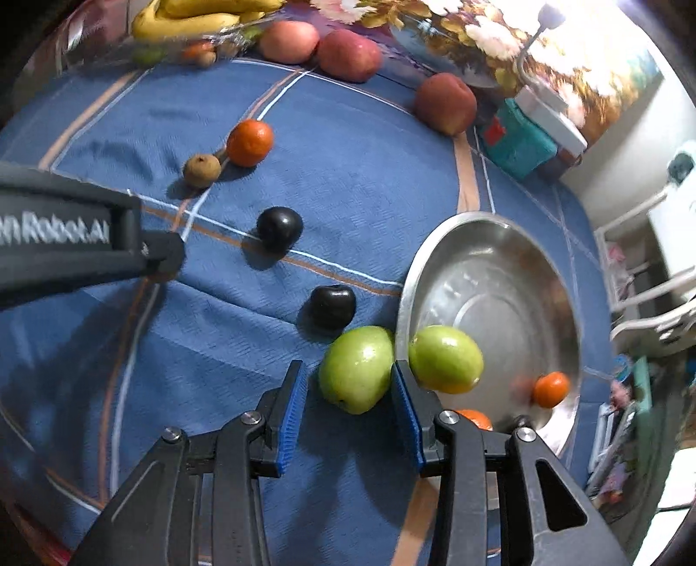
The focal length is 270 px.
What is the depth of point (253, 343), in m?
0.140
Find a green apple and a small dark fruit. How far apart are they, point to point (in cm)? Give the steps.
Green apple: pixel (356, 366), depth ~ 11.8 cm
Small dark fruit: pixel (332, 303), depth ~ 14.2 cm
Difference in the image plane ~ 3.0 cm
Depth difference = 14.2 - 11.8 = 2.4 cm
Total distance = sqrt(difference in the image plane**2 + depth difference**2) = sqrt(3.0**2 + 2.4**2) = 3.8 cm
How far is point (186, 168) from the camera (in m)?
0.137
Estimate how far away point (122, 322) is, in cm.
11.6
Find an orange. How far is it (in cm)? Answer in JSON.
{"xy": [250, 142], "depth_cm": 14.7}
